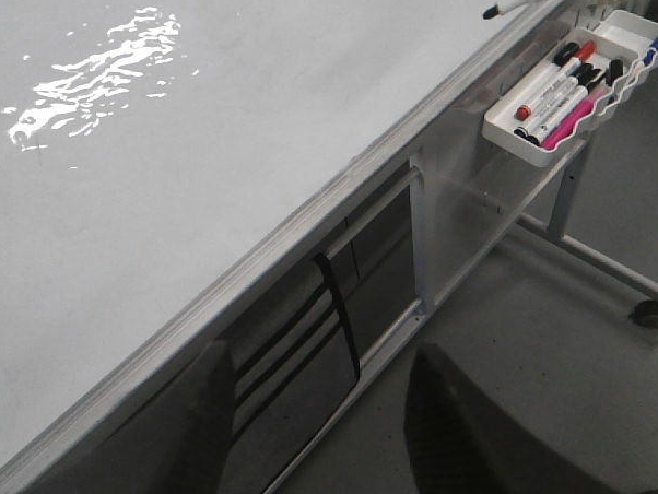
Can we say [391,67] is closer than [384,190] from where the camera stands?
Yes

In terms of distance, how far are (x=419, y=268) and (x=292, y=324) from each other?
0.246 meters

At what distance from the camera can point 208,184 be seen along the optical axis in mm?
340

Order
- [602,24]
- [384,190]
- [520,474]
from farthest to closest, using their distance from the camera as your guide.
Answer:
[602,24], [384,190], [520,474]

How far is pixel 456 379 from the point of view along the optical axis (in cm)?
9.7

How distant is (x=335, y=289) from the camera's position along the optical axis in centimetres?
52.0

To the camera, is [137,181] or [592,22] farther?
[592,22]

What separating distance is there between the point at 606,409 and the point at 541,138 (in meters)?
0.757

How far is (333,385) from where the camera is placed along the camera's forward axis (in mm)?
647

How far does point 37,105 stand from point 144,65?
62mm

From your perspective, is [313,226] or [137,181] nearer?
[137,181]

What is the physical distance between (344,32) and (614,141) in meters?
1.346

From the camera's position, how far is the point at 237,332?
0.448m

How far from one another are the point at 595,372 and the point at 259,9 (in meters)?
1.085

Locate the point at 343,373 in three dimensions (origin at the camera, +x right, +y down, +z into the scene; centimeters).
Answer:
(1.7, 15.0, 65.0)

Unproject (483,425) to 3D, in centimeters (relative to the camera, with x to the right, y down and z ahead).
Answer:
(2.3, 2.7, 8.3)

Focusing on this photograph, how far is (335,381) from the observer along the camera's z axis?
643 millimetres

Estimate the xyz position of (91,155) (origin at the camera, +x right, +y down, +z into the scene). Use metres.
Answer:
(-0.134, -0.051, 0.301)

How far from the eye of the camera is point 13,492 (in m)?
0.307

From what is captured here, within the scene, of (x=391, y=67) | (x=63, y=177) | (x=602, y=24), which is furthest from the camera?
(x=602, y=24)

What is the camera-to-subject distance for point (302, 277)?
47.6 cm

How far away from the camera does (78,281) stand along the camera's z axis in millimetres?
307

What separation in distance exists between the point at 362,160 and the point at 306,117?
55 mm
